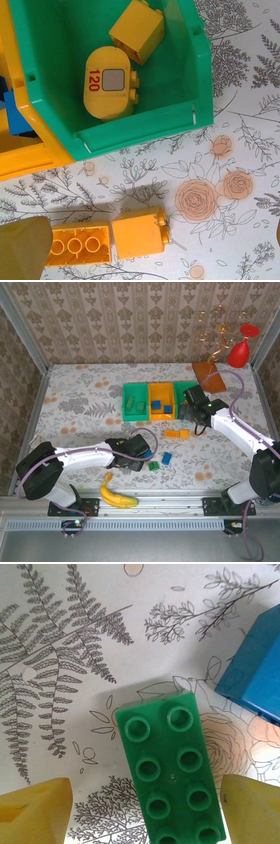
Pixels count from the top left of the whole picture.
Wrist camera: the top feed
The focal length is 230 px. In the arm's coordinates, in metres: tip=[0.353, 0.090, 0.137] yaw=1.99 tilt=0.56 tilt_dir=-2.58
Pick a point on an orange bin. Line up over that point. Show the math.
Orange bin: at (9, 160)
Where the gripper would land: (175, 192)
Offset right in the image ≈ -0.133 m
Offset up in the image ≈ 0.032 m
Image right, in the arm's axes = (cos(yaw), sin(yaw)) = (cos(1.99), sin(1.99)) = (-0.407, 0.913)
Image up, in the arm's axes = (-sin(yaw), cos(yaw)) = (-0.913, -0.407)
Move = offset right × image right + offset up × image up = -0.133 × (-0.407, 0.913) + 0.032 × (-0.913, -0.407) = (0.025, -0.134) m
New position = tip + move = (0.353, 0.090) + (0.025, -0.134) = (0.378, -0.044) m
Length of the move = √(0.025² + (-0.134)²) = 0.136 m
Already lined up (within 0.02 m)? 0.136 ≥ 0.02, so no
